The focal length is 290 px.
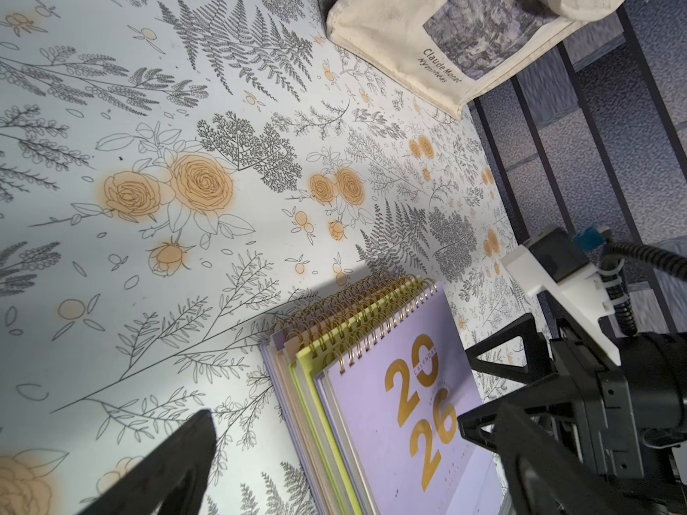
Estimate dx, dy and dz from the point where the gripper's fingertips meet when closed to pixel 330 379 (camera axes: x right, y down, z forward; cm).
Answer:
(-1.0, 1.5, 6.9)

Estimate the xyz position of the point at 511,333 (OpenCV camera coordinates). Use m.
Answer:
(0.163, 0.069, 0.275)

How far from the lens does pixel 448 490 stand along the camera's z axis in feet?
0.674

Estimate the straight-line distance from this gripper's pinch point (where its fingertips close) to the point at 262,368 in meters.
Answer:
0.117

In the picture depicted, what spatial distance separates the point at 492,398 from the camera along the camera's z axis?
1.252 feet

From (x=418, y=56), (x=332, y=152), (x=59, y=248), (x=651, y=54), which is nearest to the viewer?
(x=59, y=248)

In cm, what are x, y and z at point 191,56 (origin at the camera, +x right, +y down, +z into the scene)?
(-11.4, -14.2, 22.2)

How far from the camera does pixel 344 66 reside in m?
0.360

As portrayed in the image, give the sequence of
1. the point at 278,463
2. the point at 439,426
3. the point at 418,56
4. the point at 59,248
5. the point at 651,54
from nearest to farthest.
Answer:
the point at 59,248 < the point at 278,463 < the point at 439,426 < the point at 418,56 < the point at 651,54

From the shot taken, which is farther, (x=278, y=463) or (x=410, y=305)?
(x=410, y=305)

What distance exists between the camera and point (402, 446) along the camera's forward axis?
186 millimetres

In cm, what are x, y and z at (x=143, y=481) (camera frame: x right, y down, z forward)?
(-4.7, 4.9, 6.9)

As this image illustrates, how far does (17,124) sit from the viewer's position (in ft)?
0.486

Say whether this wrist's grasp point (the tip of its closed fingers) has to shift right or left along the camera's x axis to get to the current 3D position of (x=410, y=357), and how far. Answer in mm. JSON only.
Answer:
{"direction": "right", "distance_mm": 47}

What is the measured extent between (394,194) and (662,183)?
54.3cm

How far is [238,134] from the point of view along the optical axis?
23.2 cm

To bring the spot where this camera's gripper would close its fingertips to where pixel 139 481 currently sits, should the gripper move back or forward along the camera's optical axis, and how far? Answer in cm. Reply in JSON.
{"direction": "back", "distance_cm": 2.6}

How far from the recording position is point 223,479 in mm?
166

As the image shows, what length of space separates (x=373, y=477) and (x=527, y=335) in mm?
197

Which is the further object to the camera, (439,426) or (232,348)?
(439,426)

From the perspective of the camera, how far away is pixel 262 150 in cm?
24.4

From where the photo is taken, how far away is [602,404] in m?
0.161

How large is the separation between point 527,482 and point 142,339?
0.178 metres

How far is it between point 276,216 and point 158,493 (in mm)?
184

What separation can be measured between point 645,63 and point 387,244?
24.06 inches

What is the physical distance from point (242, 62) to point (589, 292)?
32.1 cm

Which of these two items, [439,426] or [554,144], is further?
[554,144]
